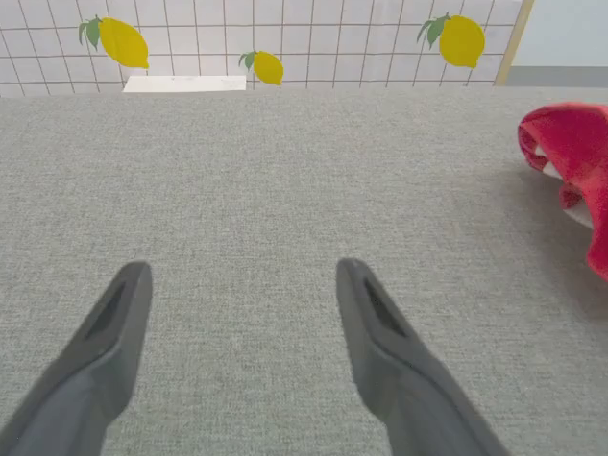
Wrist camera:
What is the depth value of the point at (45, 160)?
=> The depth is 11.0 inches.
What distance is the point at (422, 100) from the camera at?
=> 14.6 inches.
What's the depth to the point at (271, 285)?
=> The depth is 8.4 inches.
